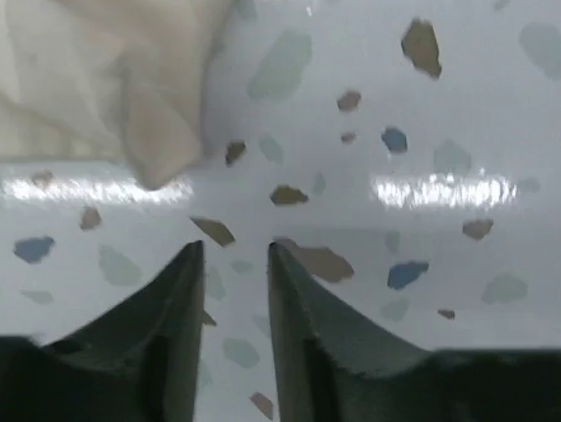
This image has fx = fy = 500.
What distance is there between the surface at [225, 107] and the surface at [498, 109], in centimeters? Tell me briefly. It's about 9.1 centimetres.
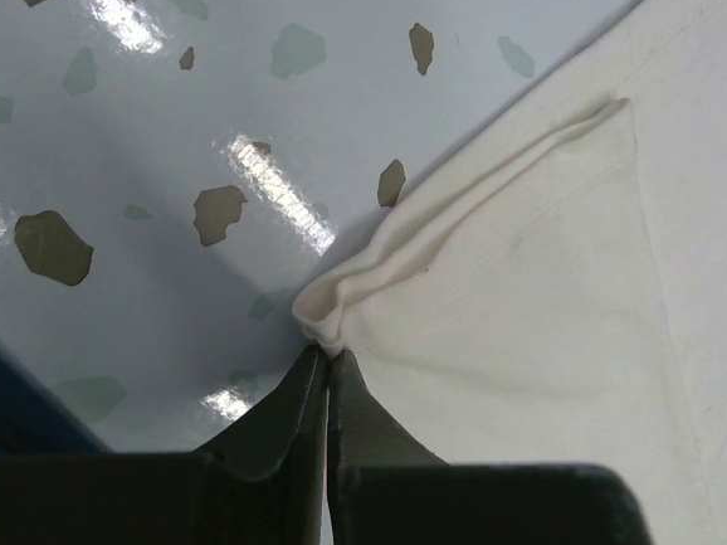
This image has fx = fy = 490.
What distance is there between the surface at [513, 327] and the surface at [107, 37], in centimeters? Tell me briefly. It's about 15.1 centimetres.
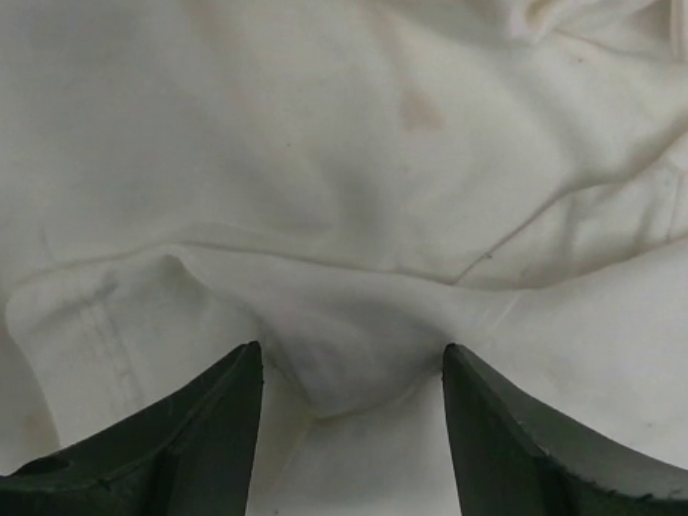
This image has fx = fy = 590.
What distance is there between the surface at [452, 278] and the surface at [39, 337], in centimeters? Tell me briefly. It's about 10.7 centimetres.
